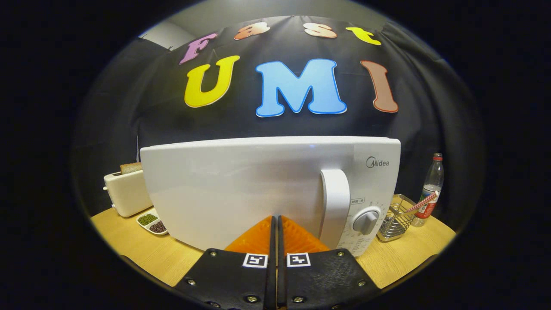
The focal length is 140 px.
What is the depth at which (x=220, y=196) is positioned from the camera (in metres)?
0.142

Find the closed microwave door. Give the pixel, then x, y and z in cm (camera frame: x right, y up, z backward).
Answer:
[224,189], at (-5.9, -3.5, -13.9)

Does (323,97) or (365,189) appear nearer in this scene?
(365,189)

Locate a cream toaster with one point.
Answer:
(127, 191)

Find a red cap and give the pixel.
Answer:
(438, 156)

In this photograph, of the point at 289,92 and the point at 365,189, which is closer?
the point at 365,189

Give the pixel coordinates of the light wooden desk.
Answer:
(142,254)

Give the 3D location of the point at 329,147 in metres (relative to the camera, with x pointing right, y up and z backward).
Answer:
(0.046, 0.014, -0.122)

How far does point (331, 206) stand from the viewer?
104 millimetres

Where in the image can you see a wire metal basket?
(394, 221)

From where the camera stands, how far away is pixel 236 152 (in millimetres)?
130

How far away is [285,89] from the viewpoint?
44.2 cm

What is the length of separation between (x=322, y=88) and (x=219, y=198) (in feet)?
1.612

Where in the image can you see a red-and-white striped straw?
(423, 202)

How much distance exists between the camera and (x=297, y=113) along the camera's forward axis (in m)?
0.450

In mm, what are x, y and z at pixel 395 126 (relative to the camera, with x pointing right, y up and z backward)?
(462, 155, -405)

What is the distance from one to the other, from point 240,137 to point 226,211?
1.294 ft

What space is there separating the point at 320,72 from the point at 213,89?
440 millimetres

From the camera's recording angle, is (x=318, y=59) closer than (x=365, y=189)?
No

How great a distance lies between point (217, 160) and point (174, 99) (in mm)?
693

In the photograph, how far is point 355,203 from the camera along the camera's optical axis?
0.433ft

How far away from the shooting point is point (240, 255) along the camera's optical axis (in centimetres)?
6.2

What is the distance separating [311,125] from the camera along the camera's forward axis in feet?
1.479
